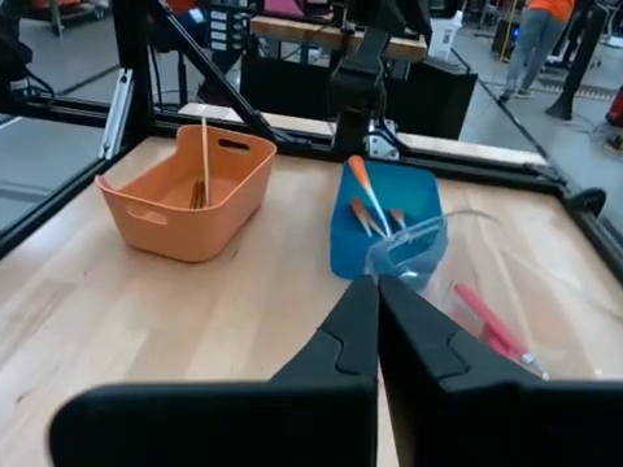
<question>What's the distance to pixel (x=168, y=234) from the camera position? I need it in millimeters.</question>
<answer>444 mm</answer>
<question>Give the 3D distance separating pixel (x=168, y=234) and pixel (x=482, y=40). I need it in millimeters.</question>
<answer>5781 mm</answer>
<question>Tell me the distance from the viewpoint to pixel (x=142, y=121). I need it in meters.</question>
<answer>0.733 m</answer>
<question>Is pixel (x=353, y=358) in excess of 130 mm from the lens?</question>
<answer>no</answer>
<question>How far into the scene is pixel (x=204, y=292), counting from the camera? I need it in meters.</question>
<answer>0.437 m</answer>
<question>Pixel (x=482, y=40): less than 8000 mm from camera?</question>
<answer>yes</answer>
